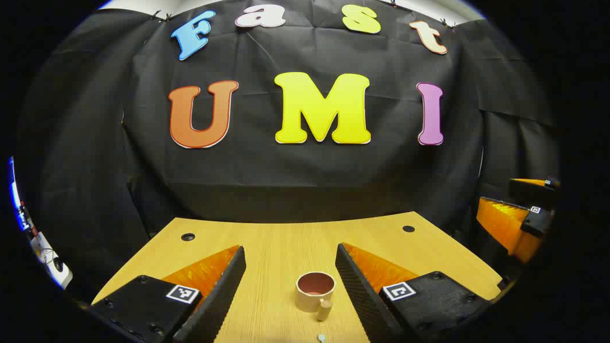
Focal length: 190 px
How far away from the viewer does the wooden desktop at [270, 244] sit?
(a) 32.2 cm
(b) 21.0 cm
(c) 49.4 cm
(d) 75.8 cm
(c)
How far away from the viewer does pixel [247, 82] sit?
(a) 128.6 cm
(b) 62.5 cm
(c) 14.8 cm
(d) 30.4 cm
(b)
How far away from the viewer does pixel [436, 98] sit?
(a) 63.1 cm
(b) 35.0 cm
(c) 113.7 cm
(a)
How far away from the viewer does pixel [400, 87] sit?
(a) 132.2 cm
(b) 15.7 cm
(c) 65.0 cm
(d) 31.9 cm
(c)
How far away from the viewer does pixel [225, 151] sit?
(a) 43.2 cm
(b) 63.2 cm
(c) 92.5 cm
(b)
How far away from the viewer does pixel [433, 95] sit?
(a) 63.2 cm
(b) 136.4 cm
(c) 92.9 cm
(a)
